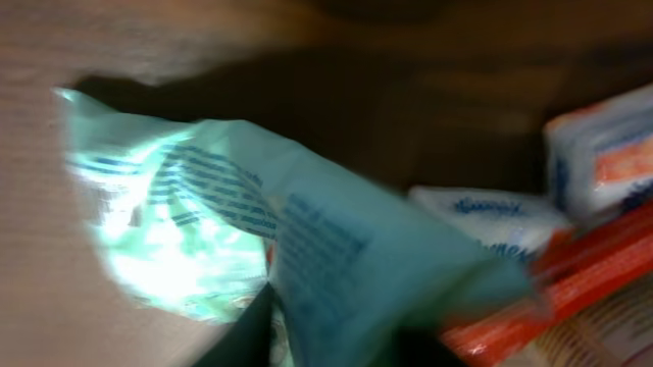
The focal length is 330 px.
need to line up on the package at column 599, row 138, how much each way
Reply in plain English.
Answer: To point right at the package at column 599, row 138, I need to shift 3.2 inches right and 1.7 inches up.
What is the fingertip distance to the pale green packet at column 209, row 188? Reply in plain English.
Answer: Measured from the fingertips, the pale green packet at column 209, row 188 is 1.8 inches away.
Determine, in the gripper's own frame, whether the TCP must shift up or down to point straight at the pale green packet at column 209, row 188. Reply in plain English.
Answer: For pointing at the pale green packet at column 209, row 188, the required vertical shift in gripper coordinates is up.
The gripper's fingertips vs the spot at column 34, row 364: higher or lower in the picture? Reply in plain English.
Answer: The gripper's fingertips are higher in the picture.
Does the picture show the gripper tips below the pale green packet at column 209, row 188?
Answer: Yes.
